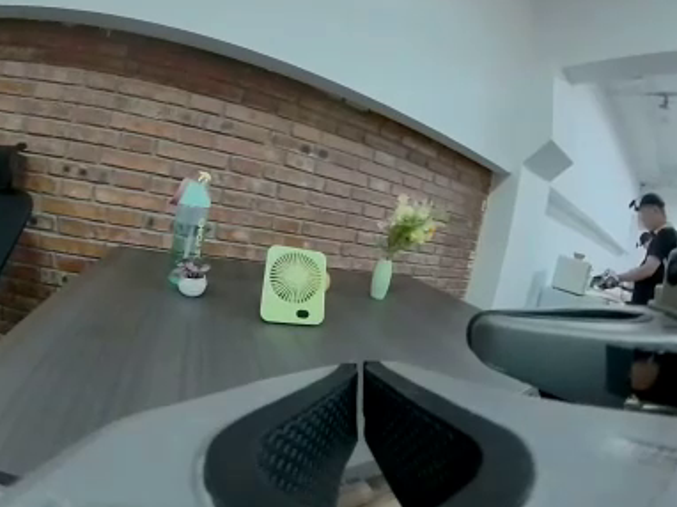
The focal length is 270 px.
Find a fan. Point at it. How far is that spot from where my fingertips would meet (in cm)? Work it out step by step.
Where the fingertips would meet: pixel (381, 354), depth ≈ 11.0 cm
Fan: pixel (295, 284), depth ≈ 55.4 cm
Forward = object depth - fingertip depth = 55.4 - 11.0 = 44.4 cm
Right of the fingertips ≈ -15.4 cm
Down from the fingertips ≈ 5.9 cm
Straight-line distance = √(forward² + right² + down²) = √(44.4² + (-15.4)² + 5.9²) = 47.4 cm
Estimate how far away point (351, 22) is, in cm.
82.0
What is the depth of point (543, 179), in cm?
152.1
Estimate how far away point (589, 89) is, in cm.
205.7
